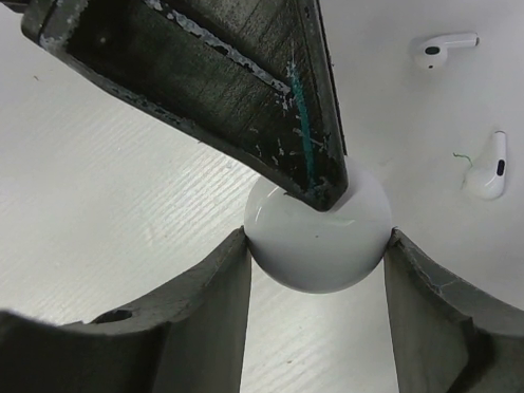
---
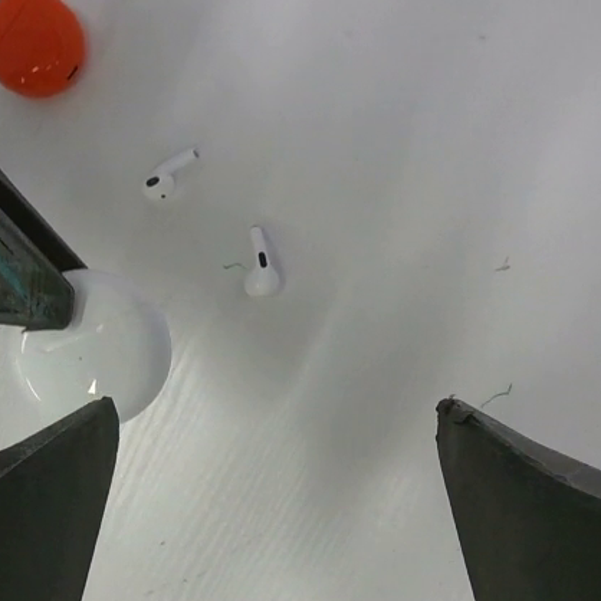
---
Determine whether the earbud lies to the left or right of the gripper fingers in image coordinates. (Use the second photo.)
Left
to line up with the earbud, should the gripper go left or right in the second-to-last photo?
Right
